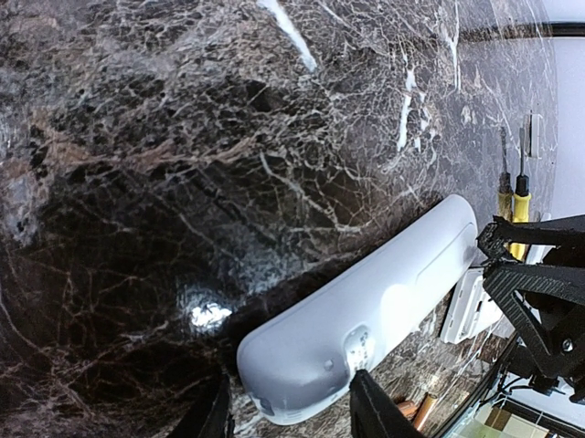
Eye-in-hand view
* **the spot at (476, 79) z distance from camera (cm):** 16.7
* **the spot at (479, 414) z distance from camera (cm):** 49.6
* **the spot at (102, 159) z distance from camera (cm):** 6.2
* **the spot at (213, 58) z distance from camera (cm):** 7.3
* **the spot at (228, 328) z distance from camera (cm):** 9.2
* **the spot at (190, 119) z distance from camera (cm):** 7.3
